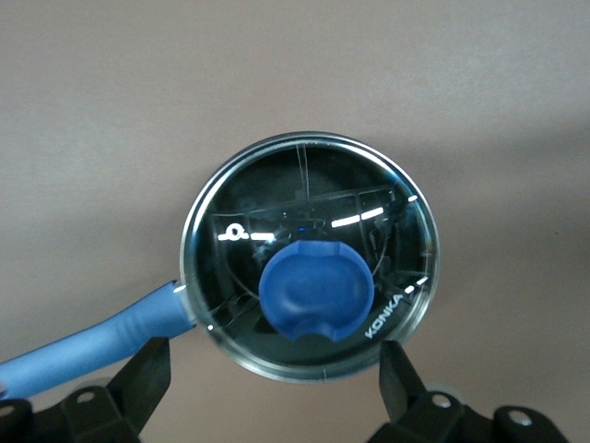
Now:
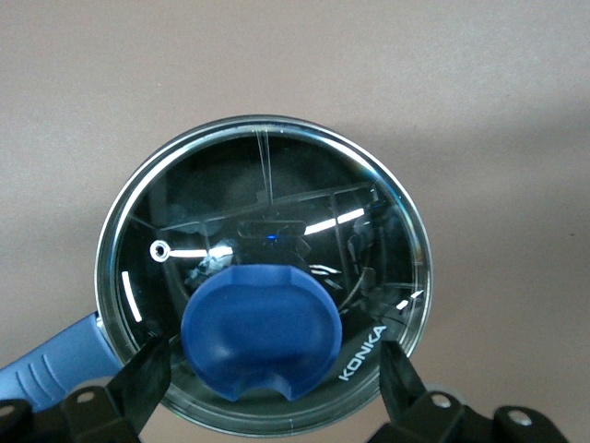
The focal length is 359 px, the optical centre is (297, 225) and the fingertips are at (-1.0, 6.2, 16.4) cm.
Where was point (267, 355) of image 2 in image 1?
[319, 307]
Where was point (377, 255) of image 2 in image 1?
[393, 246]
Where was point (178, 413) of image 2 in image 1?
[238, 360]
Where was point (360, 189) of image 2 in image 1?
[381, 191]
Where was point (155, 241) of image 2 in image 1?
[231, 224]
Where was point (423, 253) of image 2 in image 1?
[433, 245]
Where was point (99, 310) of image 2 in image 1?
[182, 277]
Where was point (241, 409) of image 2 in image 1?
[286, 360]
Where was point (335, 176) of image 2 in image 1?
[360, 179]
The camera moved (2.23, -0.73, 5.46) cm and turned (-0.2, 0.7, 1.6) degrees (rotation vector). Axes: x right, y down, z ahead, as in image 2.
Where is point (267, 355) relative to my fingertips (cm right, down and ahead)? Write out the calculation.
In image 1: (319, 307)
Lens distortion: small
Corrected for the turn = (319, 307) rotated by (0.2, -0.7, -1.6) degrees = (317, 305)
Shift in x = 317 − 267 = 50 px
Pixels from centre = 317 − 297 = 20 px
Depth = (focal length × move right − pixels from centre × move ahead) ÷ shift = (359 × 2.23 − 20 × 5.46) ÷ 50 = (800.57 − 109.2) ÷ 50 = 691.37 ÷ 50 = 13.8 cm
Right of the camera = (x − centre x) × depth ÷ focal length = (267 − 297) × 13.8 ÷ 359 = -1.2 cm
Down from the camera = (y − centre y) × depth ÷ focal length = (355 − 225) × 13.8 ÷ 359 = 5.0 cm
Offset = (right, down, depth) − fingertips = (-1.2, 5.0, 13.8) − (-1.0, 6.2, 16.4) = (-0.2, -1.2, -2.6) cm
Between the fingers? maybe
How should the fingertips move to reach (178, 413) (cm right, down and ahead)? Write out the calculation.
In image 1: (238, 360)
Lens distortion: small
Corrected for the turn = (238, 360) rotated by (0.2, -0.7, -1.6) degrees = (237, 360)
Shift in x = 237 − 178 = 59 px
Pixels from centre = 237 − 297 = -60 px
Depth = (focal length × move right − pixels from centre × move ahead) ÷ shift = (359 × 2.23 − (-60) × 5.46) ÷ 59 = (800.57 − (-327.6)) ÷ 59 = 1128.17 ÷ 59 = 19.1 cm
Right of the camera ≈ -6.5 cm
Down from the camera ≈ 10.1 cm
Offset = (right, down, depth) − fingertips = (-6.5, 10.1, 19.1) − (-1.0, 6.2, 16.4) = (-5.5, 3.9, 2.7) cm
Between the fingers? no
